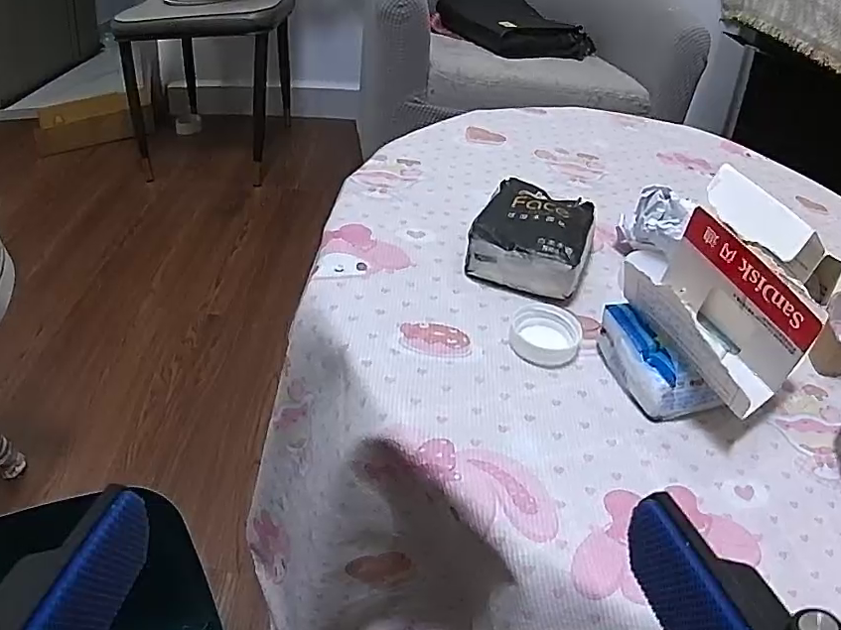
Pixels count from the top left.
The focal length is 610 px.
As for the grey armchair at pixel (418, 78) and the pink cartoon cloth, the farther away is the grey armchair.
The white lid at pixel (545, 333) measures 3 cm across.
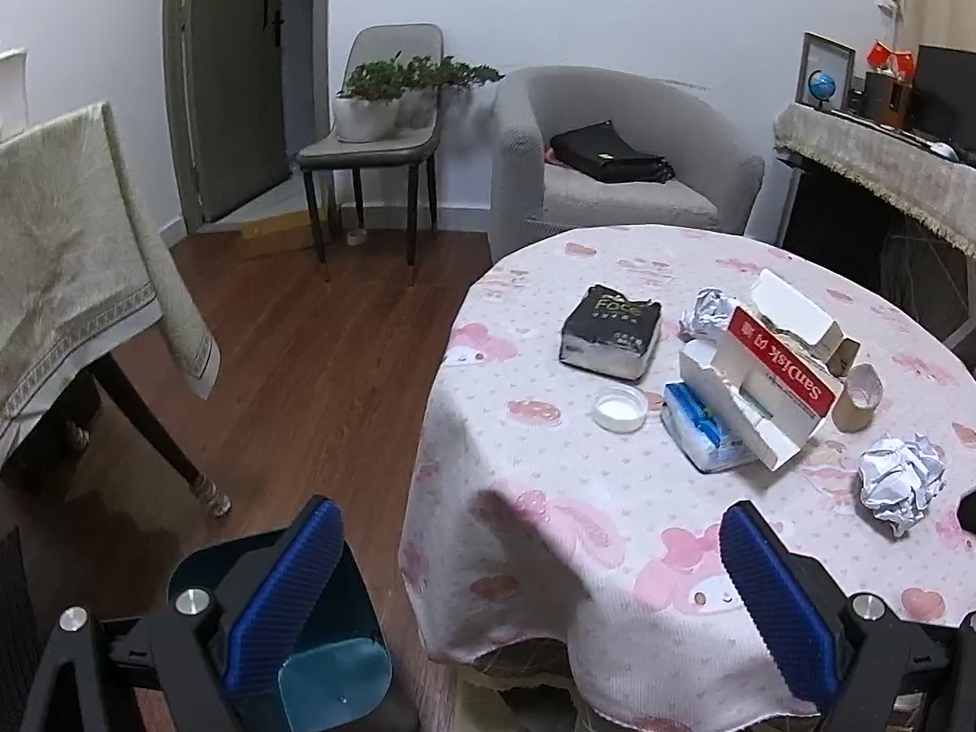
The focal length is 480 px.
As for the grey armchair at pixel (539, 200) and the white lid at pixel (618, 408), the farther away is the grey armchair.
